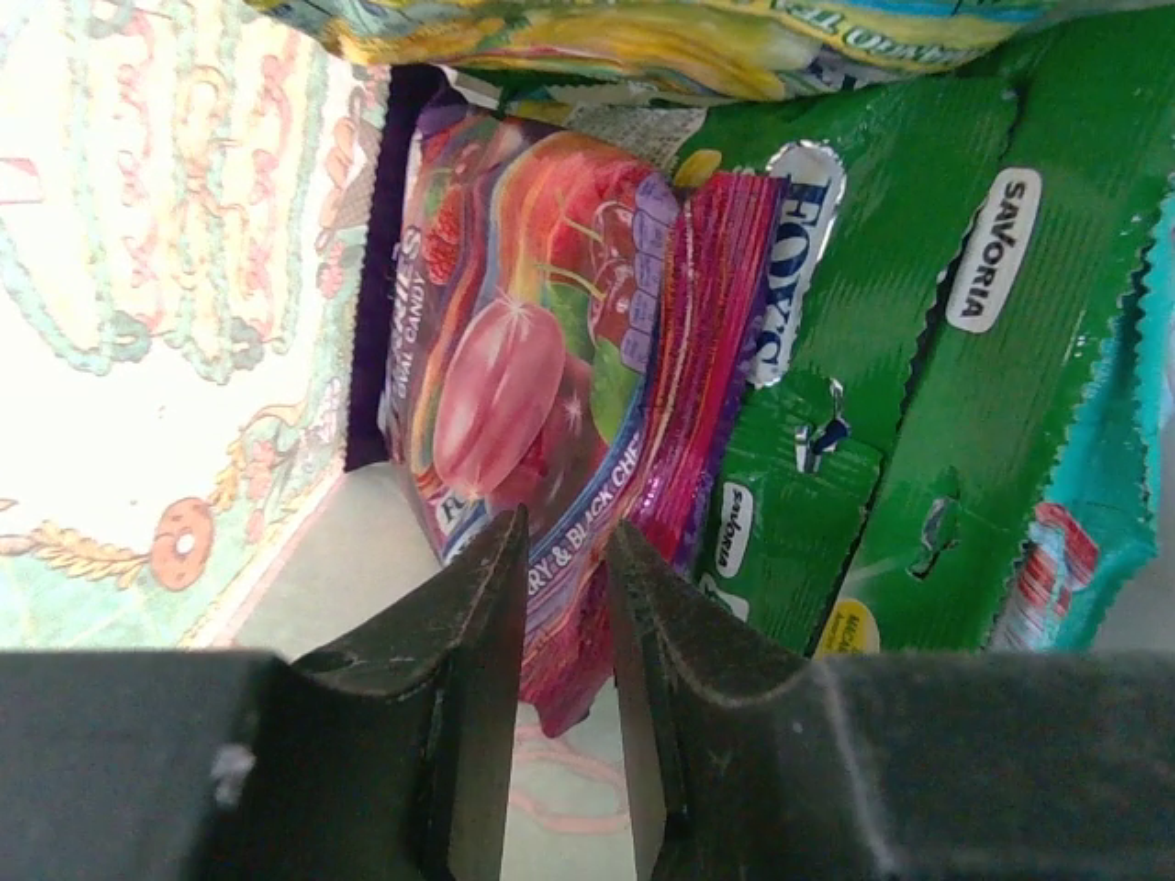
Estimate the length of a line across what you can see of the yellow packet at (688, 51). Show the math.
Real size ≈ 10.4 cm
Endpoints: (335, 51), (984, 51)
Apparent size = 984 - 335 = 649 px
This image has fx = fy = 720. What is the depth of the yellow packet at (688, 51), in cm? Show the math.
Distance from the camera = focal length * real size / apparent size = 720 * 10.4 / 649 = 11.5 cm
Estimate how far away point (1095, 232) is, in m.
0.099
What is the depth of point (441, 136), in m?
0.189
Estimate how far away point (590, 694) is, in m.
0.174
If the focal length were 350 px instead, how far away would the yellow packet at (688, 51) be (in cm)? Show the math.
Distance from the camera = focal length * real size / apparent size = 350 * 10.4 / 649 = 5.6 cm
